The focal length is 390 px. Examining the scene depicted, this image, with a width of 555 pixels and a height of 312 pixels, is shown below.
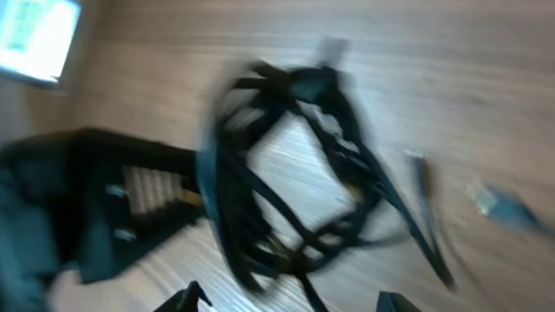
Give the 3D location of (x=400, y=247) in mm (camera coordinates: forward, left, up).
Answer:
(369, -120, -90)

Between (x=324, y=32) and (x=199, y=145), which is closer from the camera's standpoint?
(x=324, y=32)

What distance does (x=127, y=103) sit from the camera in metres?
0.690

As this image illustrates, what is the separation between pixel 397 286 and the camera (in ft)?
1.191

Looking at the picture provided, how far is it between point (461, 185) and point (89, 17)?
2.515 feet

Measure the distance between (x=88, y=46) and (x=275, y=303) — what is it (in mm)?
660

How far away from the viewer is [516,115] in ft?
1.105

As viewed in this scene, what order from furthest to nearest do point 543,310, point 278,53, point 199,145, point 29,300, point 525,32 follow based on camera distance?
1. point 199,145
2. point 278,53
3. point 525,32
4. point 543,310
5. point 29,300

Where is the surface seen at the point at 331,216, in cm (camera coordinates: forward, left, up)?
(41.9, -6.0, -6.7)

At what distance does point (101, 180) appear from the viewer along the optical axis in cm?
16.5

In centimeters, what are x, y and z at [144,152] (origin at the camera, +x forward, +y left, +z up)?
(17.7, 6.0, 0.2)

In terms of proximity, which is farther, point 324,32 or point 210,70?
point 210,70

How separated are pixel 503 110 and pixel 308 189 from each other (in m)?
0.212

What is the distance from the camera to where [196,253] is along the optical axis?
0.522m

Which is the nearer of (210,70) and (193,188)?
(193,188)

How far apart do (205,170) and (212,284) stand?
0.353 meters

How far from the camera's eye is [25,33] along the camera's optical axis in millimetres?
159

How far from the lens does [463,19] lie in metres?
0.383

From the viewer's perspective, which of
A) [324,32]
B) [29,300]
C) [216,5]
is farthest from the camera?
[216,5]

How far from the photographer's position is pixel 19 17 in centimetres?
15.8

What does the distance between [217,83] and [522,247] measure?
429 mm

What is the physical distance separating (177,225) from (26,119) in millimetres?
721

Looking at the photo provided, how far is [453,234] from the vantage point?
34.5cm
